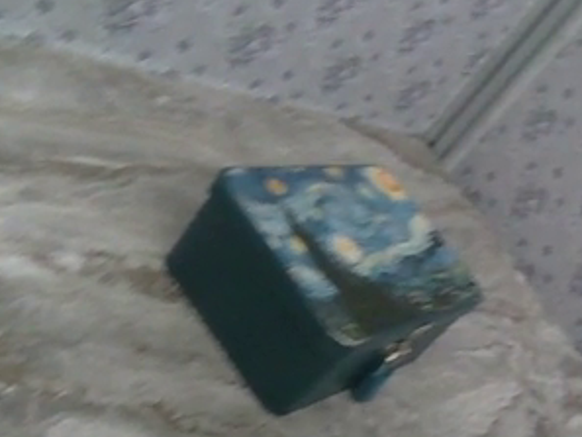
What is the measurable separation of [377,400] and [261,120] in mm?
279

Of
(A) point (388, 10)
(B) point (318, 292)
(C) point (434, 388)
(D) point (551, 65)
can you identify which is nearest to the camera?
(B) point (318, 292)

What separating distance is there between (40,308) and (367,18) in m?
0.444

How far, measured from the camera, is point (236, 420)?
429 mm

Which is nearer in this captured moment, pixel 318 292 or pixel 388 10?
pixel 318 292

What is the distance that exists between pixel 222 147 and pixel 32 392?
0.959ft

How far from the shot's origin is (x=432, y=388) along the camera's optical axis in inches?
21.83

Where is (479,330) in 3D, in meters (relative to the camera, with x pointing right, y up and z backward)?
(0.166, -0.098, -0.659)

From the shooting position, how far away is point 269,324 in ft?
1.389

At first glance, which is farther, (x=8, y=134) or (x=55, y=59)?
(x=55, y=59)

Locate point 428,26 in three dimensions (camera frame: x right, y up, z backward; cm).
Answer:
(13.7, 18.9, -77.6)

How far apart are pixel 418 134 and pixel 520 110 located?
12.0cm

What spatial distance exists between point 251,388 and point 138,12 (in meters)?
0.321

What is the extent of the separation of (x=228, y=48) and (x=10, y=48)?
18.9 cm

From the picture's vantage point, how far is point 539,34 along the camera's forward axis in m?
0.833

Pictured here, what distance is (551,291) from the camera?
787mm

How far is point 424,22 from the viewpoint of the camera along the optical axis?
2.521 ft

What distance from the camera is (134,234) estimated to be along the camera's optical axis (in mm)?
492

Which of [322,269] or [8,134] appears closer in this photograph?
[322,269]

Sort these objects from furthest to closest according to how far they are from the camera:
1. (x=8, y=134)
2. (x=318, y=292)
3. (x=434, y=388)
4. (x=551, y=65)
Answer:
1. (x=551, y=65)
2. (x=434, y=388)
3. (x=8, y=134)
4. (x=318, y=292)

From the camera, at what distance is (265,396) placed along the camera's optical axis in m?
0.433

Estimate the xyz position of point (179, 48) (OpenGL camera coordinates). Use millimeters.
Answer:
(-87, 135, -660)

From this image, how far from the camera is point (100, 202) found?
0.495 meters
